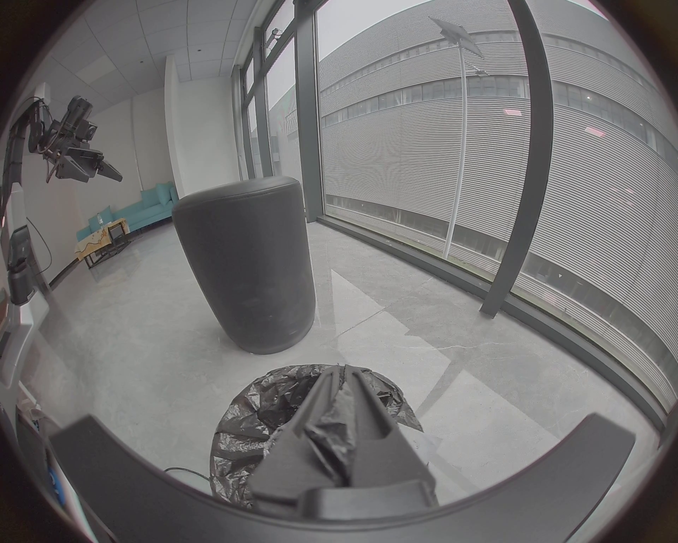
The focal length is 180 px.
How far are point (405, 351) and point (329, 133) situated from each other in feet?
4.716

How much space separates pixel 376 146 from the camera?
2.905 feet

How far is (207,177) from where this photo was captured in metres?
2.618

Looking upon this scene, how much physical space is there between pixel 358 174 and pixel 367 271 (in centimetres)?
66.2

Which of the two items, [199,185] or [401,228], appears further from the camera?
[199,185]

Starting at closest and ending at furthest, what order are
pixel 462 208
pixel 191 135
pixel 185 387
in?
1. pixel 185 387
2. pixel 462 208
3. pixel 191 135

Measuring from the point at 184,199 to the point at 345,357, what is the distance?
54.8 centimetres

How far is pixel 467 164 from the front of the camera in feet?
1.832

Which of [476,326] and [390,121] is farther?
[390,121]

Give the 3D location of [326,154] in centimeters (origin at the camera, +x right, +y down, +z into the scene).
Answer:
(-8.7, -91.4, 127.4)

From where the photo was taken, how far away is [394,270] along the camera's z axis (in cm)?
86.6

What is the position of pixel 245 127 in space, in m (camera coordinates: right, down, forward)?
(-1.652, -2.567, 2.492)

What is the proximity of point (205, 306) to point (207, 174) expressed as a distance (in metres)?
3.219

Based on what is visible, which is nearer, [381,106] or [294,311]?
[294,311]

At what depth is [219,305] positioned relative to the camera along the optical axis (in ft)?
1.269

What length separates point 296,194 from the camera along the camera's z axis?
37.7 centimetres

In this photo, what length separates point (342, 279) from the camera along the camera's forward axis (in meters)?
0.821

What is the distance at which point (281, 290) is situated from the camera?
407mm

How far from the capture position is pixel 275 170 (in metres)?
2.225

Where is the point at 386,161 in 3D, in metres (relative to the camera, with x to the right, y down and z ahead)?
(0.261, -0.597, 0.878)

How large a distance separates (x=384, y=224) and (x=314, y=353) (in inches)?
33.43

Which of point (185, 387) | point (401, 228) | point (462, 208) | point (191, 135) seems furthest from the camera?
point (191, 135)

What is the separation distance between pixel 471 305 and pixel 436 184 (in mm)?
540
